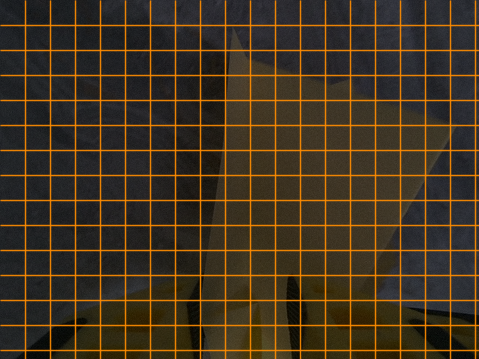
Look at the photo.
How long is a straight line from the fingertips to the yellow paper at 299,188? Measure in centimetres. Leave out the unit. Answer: 5.4
